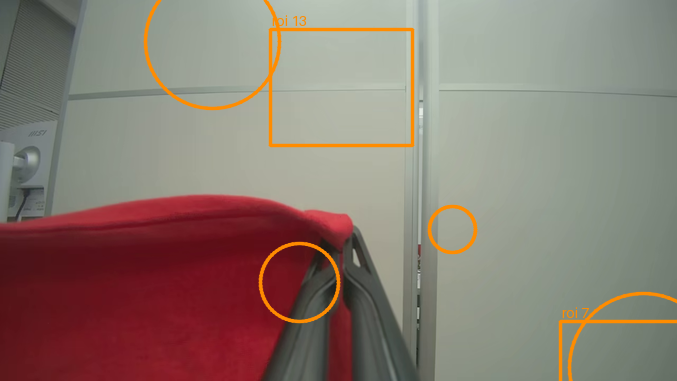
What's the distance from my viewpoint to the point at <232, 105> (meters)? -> ~0.512 m
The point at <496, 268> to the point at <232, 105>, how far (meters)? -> ~0.580 m
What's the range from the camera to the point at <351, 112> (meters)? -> ~0.494 m
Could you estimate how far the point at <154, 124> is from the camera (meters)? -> ~0.527 m
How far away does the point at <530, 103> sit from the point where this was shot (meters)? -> ~0.468 m
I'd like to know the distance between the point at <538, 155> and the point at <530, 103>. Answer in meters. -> ~0.097 m
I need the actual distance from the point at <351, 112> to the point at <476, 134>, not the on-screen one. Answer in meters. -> ~0.231 m
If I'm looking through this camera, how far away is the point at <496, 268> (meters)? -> ~0.456 m
